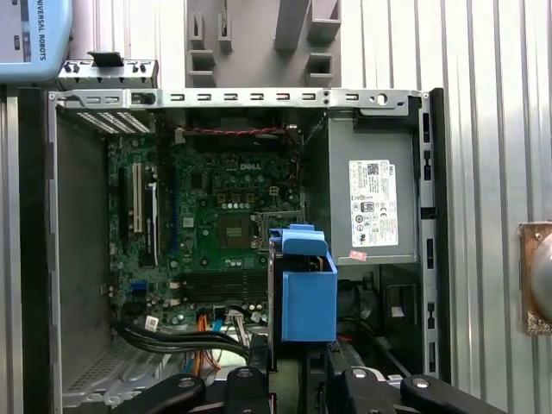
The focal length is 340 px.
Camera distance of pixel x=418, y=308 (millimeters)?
The depth is 305 millimeters.
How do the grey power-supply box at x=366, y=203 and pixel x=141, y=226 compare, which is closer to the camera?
Looks like the grey power-supply box at x=366, y=203.
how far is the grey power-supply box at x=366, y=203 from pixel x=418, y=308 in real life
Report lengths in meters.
Around 0.106 meters.
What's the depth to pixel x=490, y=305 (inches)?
Roughly 18.7 inches.
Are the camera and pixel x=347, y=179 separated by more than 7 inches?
Yes
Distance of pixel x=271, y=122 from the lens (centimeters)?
The depth is 30.6 centimeters.
